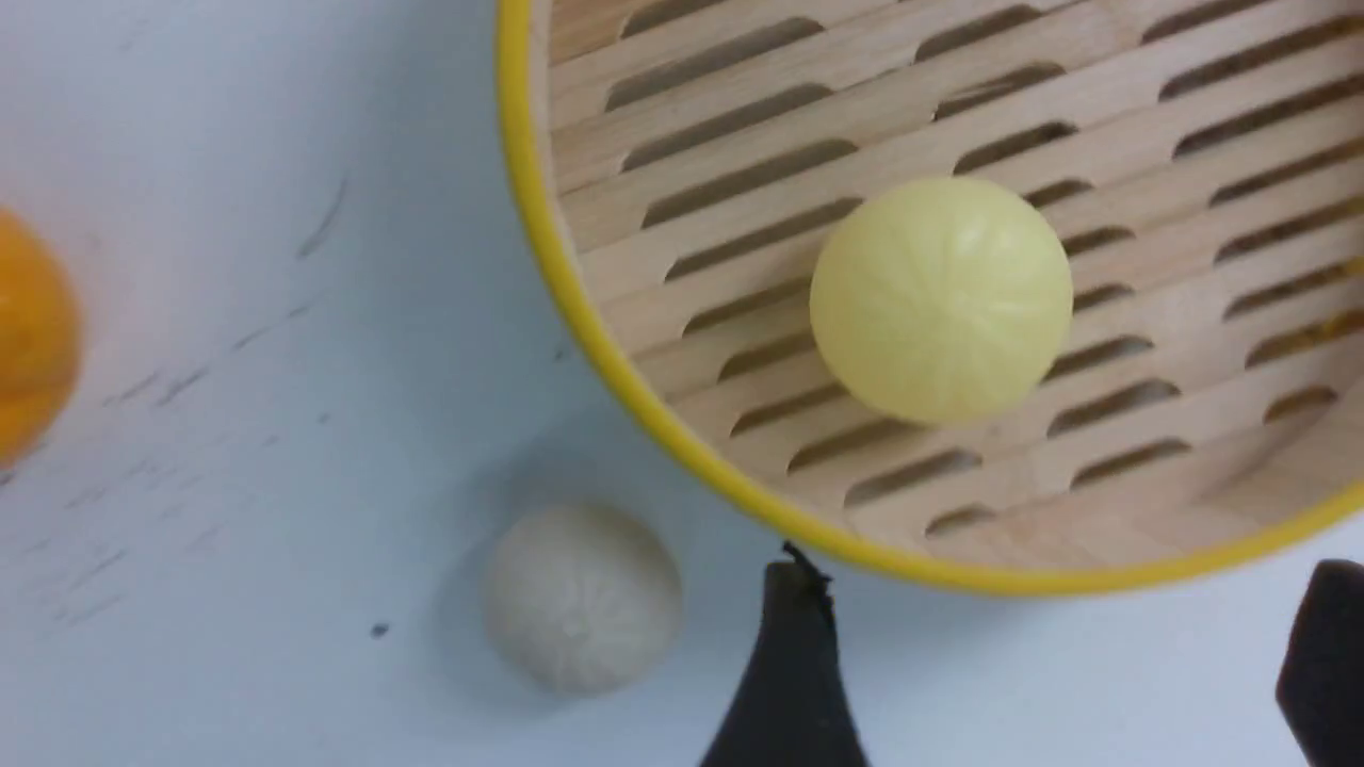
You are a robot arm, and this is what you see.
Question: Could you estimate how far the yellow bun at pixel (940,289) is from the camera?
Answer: Approx. 189 mm

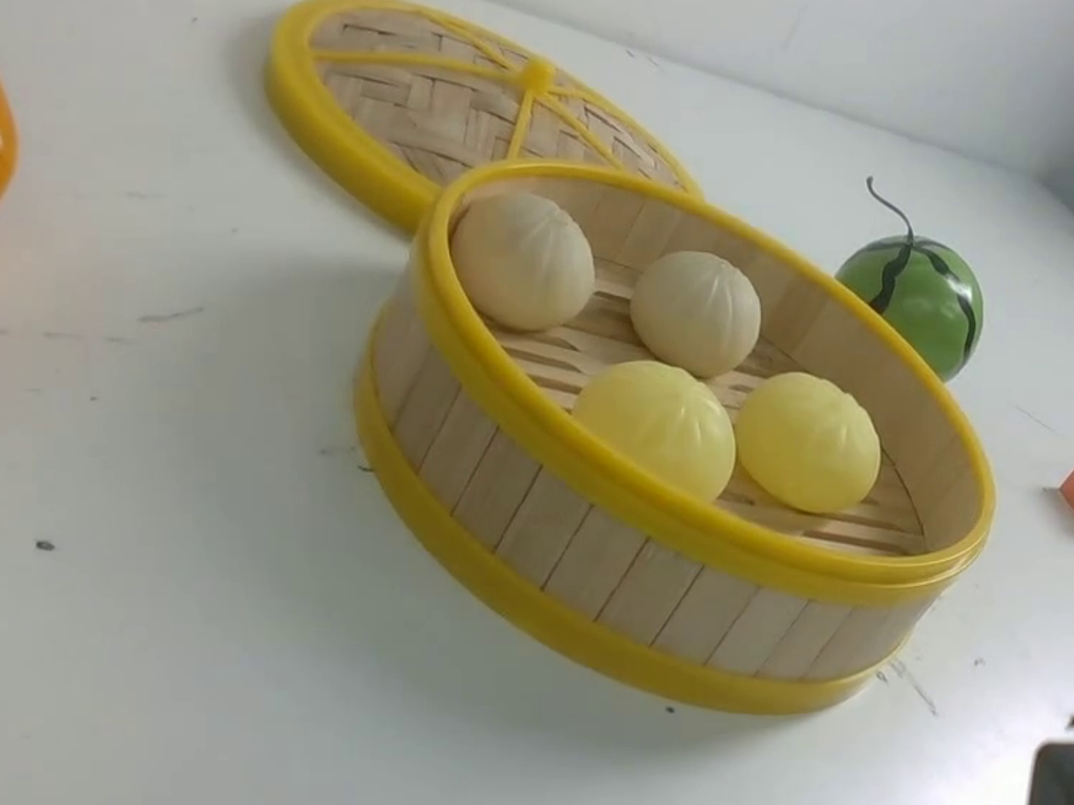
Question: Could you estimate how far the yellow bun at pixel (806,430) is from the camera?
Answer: Approx. 444 mm

